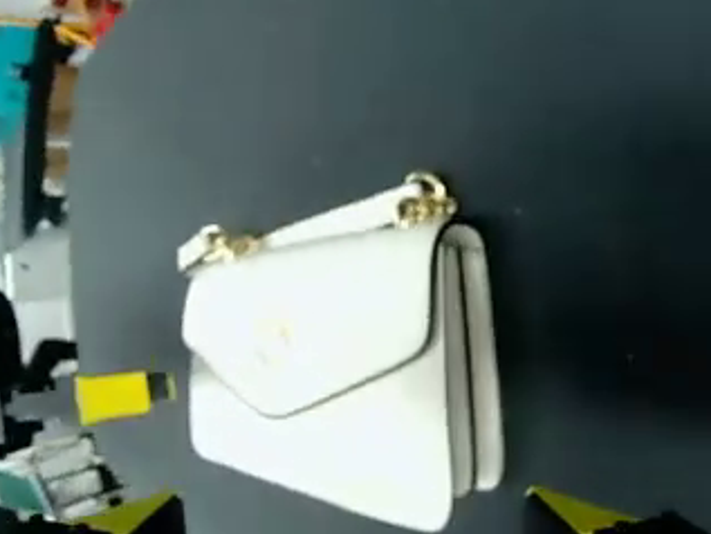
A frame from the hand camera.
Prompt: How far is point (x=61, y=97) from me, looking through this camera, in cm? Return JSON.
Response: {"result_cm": 257.1}

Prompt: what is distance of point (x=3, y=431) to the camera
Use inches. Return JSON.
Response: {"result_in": 9.3}

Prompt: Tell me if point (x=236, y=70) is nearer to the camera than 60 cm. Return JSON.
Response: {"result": true}

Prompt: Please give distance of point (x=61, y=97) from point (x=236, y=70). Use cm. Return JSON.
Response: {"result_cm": 303.8}

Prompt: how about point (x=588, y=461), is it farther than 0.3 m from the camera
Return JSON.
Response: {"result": false}

